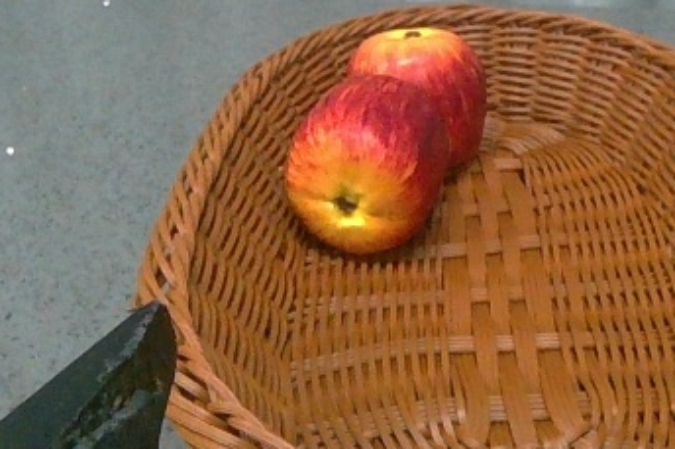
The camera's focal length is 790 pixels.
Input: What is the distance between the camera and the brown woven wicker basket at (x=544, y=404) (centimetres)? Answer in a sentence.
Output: In this image, the depth of the brown woven wicker basket at (x=544, y=404) is roughly 27.2 centimetres.
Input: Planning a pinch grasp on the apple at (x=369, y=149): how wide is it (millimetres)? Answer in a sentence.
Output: The estimated width of the apple at (x=369, y=149) is 63 millimetres.
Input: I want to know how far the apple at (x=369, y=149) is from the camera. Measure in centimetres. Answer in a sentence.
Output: The camera sees the apple at (x=369, y=149) at a depth of 30.7 centimetres.
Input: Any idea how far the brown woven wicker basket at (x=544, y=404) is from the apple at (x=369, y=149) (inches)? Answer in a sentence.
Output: The distance from the brown woven wicker basket at (x=544, y=404) to the apple at (x=369, y=149) is 4.5 inches.
